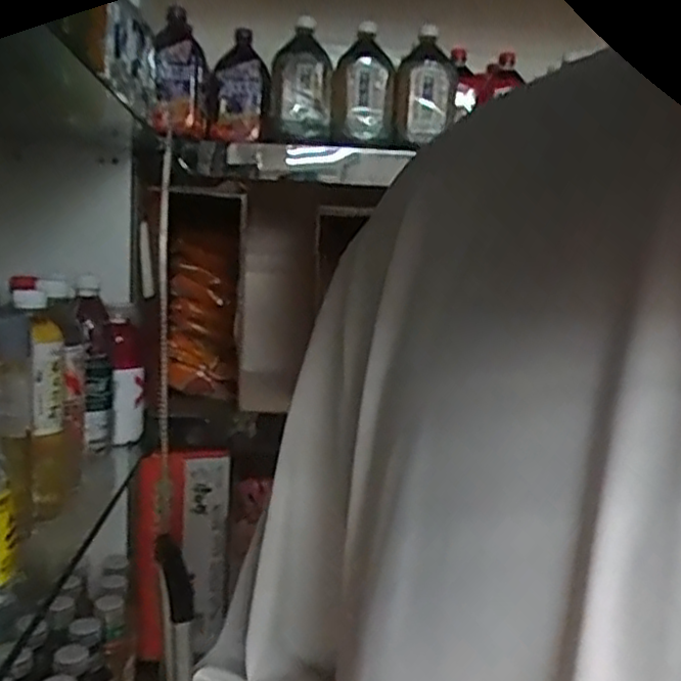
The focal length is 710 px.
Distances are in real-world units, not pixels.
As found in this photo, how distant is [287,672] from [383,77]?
0.994 meters

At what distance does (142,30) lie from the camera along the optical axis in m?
1.040

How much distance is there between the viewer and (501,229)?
9.69 inches

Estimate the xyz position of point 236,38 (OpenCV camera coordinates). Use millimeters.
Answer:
(-176, -513, 1214)

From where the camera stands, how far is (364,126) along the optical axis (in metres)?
1.136

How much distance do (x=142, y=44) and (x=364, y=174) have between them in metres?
0.378

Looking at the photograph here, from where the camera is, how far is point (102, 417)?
0.897 m

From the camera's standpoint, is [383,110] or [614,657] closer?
[614,657]

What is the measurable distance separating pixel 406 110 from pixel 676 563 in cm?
105.0

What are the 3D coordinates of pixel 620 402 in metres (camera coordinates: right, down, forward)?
(0.072, 0.016, 0.184)

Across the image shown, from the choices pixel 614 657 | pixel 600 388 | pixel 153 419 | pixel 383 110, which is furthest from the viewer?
pixel 383 110

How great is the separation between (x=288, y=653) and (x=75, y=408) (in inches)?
18.75

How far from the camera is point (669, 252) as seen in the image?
0.190m

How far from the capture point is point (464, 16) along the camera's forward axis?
1.257m

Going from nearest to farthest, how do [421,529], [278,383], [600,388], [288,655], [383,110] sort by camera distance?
[600,388] → [421,529] → [288,655] → [383,110] → [278,383]

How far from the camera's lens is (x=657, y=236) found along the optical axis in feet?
0.635

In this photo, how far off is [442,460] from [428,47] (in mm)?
1035

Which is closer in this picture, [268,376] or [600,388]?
[600,388]

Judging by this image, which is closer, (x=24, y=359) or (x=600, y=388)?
(x=600, y=388)

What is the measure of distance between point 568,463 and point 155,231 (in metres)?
0.923

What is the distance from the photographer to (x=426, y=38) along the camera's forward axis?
1141mm

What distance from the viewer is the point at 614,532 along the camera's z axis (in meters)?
0.174

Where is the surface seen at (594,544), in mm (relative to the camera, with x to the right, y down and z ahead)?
(62, 50, 175)
